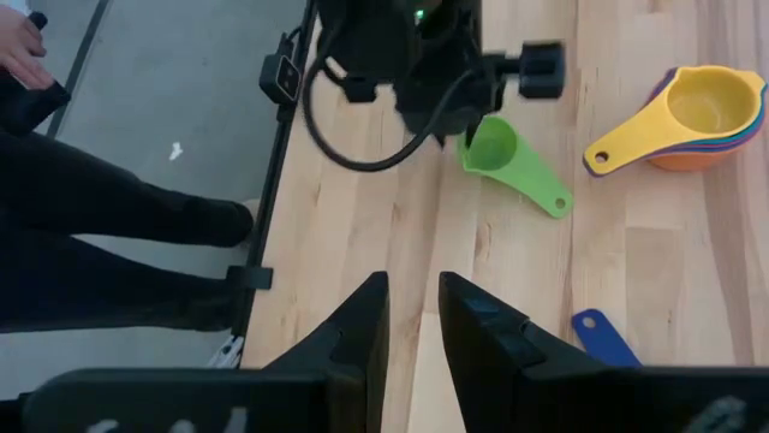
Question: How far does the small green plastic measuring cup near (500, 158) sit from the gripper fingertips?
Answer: Around 32.1 cm to the small green plastic measuring cup near (500, 158).

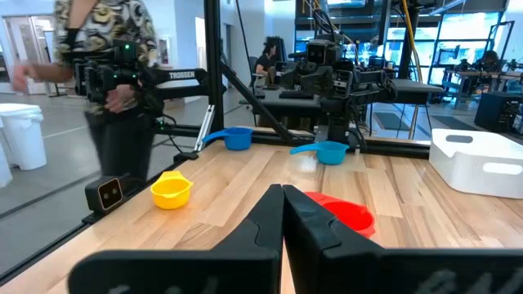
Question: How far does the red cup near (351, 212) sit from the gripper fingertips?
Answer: Around 30.9 cm to the red cup near (351, 212).

